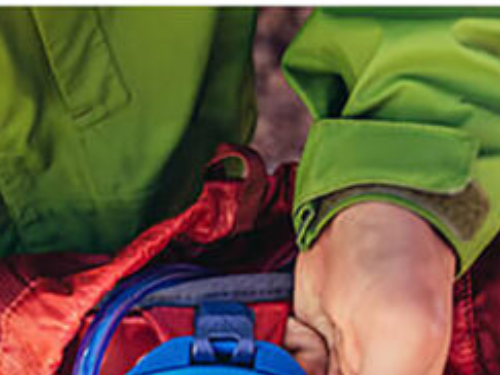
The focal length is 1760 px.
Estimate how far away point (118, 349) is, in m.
0.933
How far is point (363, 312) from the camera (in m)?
0.869
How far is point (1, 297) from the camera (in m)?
0.960
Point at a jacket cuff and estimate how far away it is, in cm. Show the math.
Location: (394, 180)
Endpoints: (299, 163), (486, 198)
Span in pixels = sqrt((486 - 299)^2 + (198 - 163)^2) = 190 px
Actual span: about 9.8 cm
Depth = focal length * actual span / span in pixels = 1760 * 9.8 / 190 = 90.8 cm
